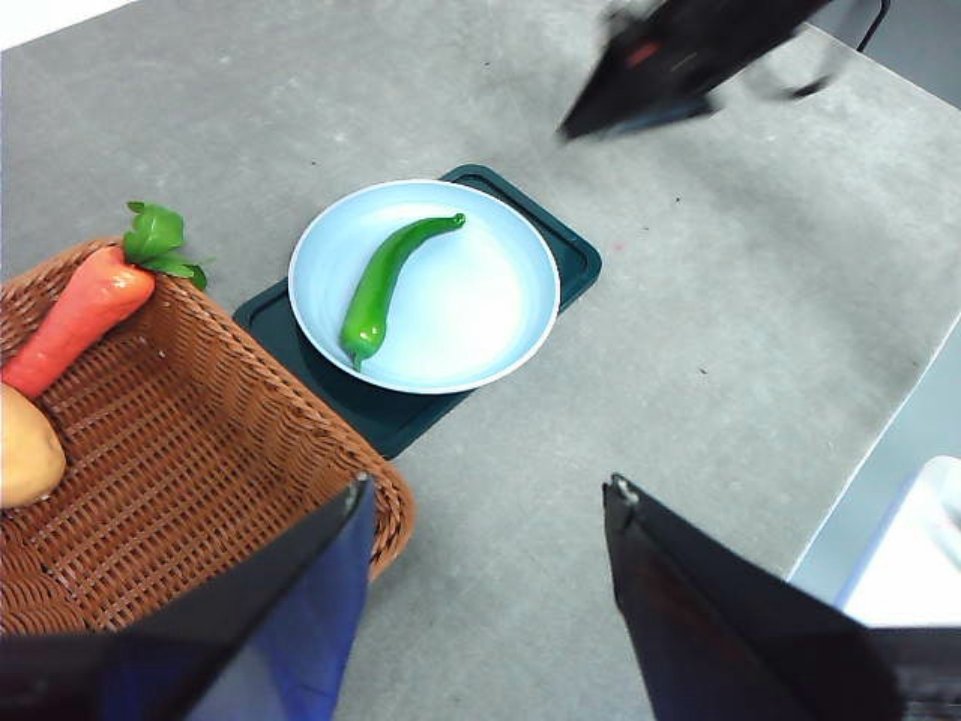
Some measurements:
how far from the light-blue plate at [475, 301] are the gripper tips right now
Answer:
The distance separating the light-blue plate from the fingertips is 406 millimetres.
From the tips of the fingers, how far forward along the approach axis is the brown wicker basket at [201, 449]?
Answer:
Along the tool axis, the brown wicker basket sits beyond the tool tip by 269 millimetres.
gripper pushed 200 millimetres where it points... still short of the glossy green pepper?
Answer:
yep
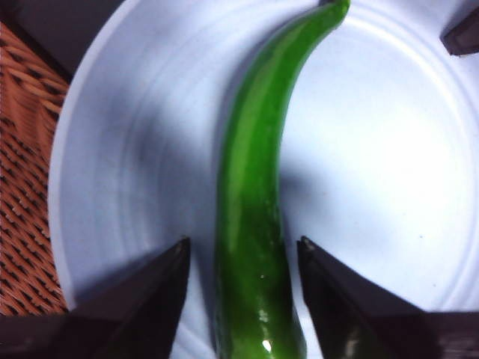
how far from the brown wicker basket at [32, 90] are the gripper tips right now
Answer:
The distance separating the brown wicker basket from the fingertips is 121 millimetres.
